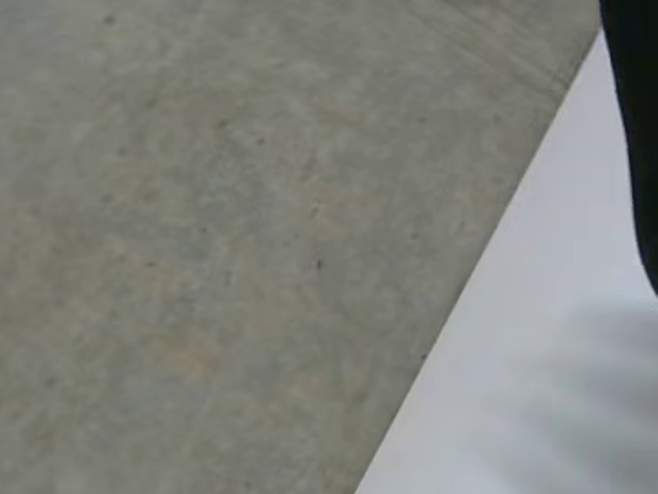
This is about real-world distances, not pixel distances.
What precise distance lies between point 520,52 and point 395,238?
17.3cm

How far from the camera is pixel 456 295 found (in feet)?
1.736

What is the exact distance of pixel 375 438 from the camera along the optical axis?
519mm

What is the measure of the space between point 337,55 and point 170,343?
23.6cm

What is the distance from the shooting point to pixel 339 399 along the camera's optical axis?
0.516 metres

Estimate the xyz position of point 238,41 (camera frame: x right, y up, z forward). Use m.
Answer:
(-0.065, 0.148, 0.505)

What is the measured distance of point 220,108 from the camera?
0.502 meters

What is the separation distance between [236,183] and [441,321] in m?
0.177

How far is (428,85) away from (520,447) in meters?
0.273

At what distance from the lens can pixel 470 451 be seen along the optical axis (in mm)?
406

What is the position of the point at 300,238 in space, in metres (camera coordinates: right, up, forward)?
(-0.020, 0.007, 0.511)

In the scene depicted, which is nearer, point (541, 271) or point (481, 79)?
point (541, 271)

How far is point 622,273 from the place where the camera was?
0.360 metres

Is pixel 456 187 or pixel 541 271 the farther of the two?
pixel 456 187

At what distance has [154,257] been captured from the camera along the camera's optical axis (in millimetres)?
495

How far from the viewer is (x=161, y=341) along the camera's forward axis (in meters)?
0.497

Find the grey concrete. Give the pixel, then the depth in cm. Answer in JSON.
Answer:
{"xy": [64, 289], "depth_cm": 48.6}
